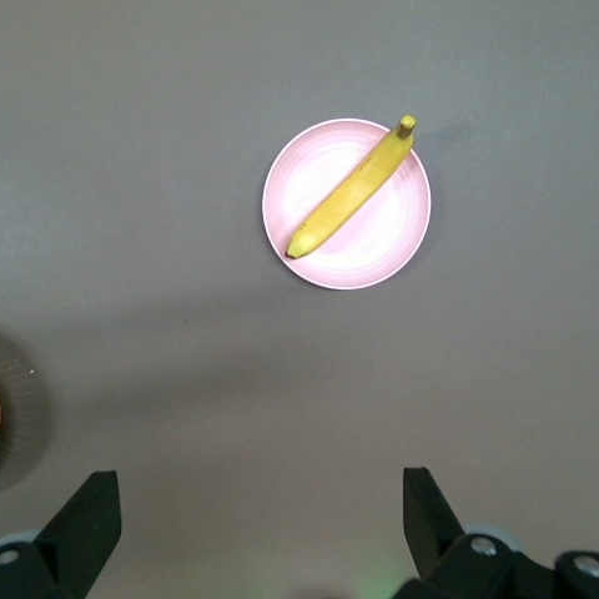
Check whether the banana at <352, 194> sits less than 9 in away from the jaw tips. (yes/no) No.
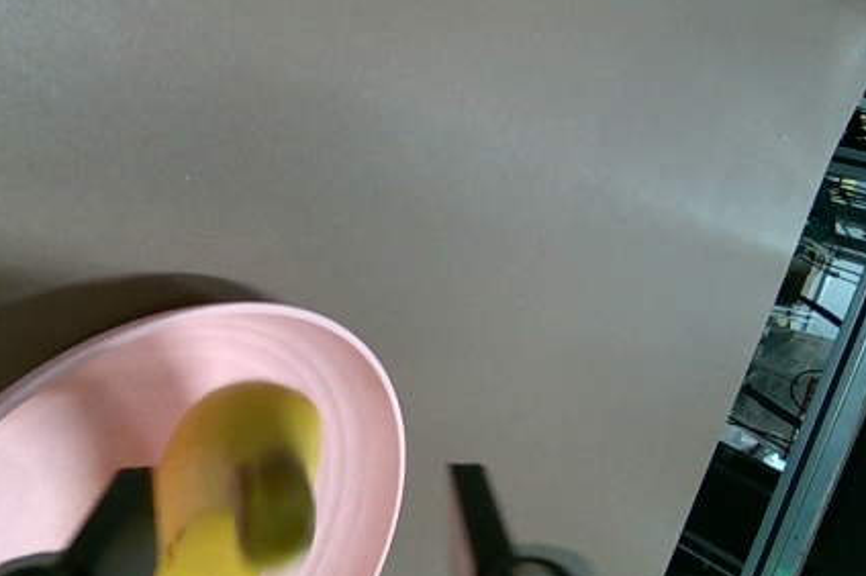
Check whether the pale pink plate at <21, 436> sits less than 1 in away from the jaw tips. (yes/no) No.
